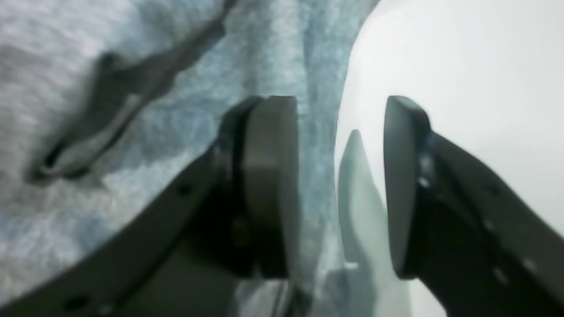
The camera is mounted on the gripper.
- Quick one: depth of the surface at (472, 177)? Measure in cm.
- I'd say 7.3 cm.
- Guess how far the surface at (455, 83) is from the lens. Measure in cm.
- 13.7 cm.
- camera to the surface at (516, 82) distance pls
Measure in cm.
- Estimated at 13.5 cm.
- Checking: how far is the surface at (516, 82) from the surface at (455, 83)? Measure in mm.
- I'd say 22 mm.
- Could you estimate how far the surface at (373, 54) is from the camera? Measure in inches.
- The camera is 5.4 in from the surface at (373, 54).
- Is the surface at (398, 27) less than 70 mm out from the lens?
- No
